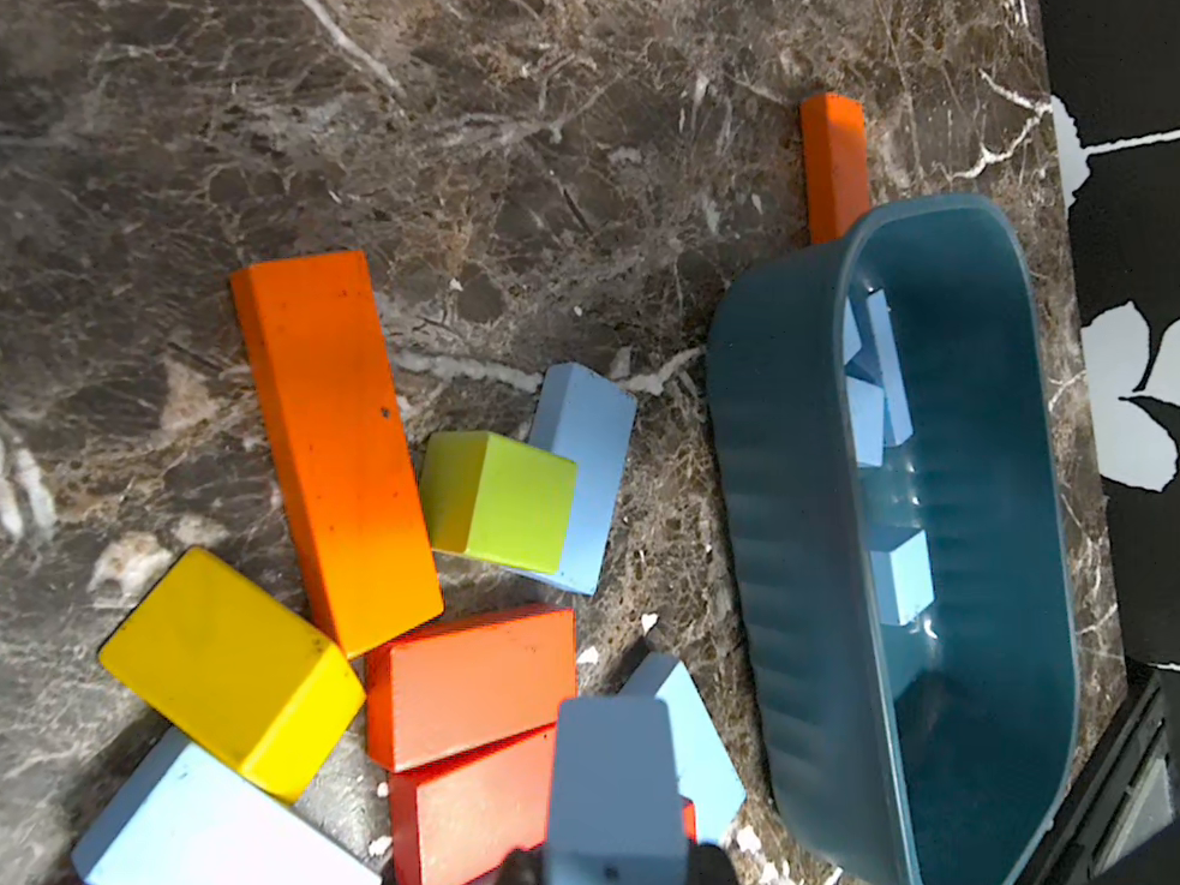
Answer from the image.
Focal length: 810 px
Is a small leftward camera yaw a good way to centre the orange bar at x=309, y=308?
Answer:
yes
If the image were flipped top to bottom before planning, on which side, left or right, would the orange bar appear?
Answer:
left
